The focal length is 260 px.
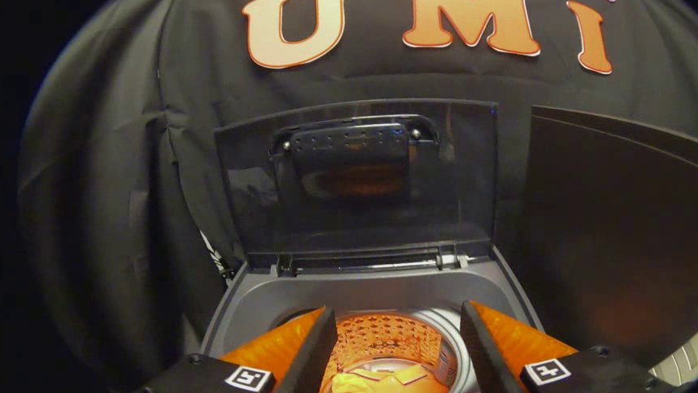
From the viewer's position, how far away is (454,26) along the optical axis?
0.468 meters

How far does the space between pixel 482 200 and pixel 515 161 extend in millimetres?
386

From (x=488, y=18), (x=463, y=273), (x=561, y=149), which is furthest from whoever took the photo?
(x=488, y=18)

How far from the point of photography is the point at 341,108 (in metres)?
0.275

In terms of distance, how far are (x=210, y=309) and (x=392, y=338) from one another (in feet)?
2.262

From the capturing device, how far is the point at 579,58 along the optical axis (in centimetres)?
42.2

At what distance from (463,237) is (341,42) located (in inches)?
22.17

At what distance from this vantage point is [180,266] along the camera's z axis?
25.96 inches

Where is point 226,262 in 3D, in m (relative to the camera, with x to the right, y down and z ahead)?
(-0.439, 0.254, 0.829)

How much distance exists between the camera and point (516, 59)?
1.545ft

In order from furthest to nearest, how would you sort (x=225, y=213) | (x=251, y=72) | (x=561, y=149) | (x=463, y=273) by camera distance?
(x=225, y=213), (x=251, y=72), (x=463, y=273), (x=561, y=149)

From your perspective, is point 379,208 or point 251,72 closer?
point 379,208

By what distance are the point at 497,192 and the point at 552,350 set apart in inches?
10.63

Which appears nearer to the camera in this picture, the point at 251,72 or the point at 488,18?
the point at 488,18

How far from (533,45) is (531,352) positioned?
0.752 m

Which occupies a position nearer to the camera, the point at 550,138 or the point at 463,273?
the point at 550,138

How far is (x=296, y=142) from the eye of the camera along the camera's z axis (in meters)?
0.292

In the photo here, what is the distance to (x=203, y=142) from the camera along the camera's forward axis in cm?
69.3

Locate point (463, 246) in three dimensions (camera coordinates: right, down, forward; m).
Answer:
(0.153, 0.077, 0.327)

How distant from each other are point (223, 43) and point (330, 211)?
27.90 inches

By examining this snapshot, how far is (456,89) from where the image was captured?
0.534m

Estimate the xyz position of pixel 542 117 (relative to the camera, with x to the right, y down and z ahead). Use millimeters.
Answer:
(228, -115, 244)

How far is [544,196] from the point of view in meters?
0.260
